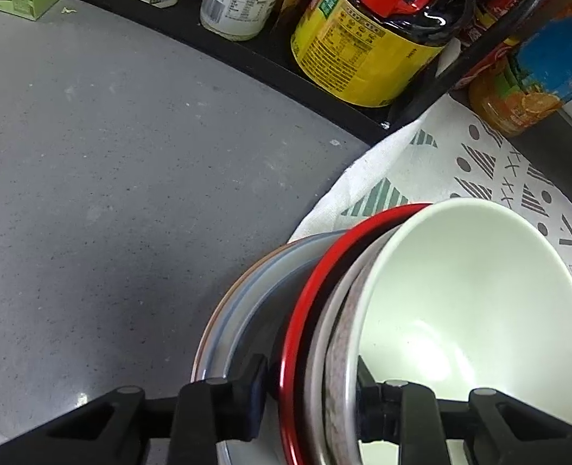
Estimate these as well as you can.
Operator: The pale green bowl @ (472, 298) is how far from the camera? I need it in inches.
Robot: Its depth is about 7.4 in.
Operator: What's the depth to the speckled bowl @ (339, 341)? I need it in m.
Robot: Depth: 0.114 m.
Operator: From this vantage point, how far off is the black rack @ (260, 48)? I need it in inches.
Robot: About 11.5 in from the camera.
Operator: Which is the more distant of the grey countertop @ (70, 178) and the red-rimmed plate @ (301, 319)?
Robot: The grey countertop is more distant.
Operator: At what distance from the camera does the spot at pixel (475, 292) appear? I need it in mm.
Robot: Roughly 186 mm from the viewpoint.
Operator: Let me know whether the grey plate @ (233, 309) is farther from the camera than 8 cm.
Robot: yes
